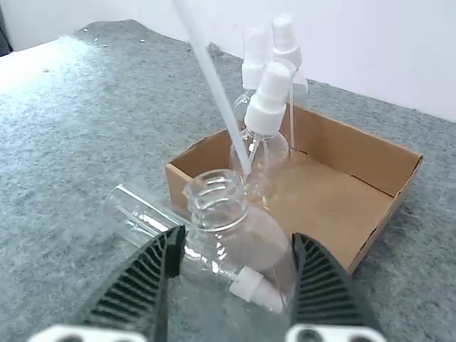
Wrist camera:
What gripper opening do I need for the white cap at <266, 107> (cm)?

2

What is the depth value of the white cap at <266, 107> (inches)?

8

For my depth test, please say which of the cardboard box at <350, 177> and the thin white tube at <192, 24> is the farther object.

thin white tube

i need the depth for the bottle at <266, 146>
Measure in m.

0.22

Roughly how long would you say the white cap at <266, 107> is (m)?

0.04

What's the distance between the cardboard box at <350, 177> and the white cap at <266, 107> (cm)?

17

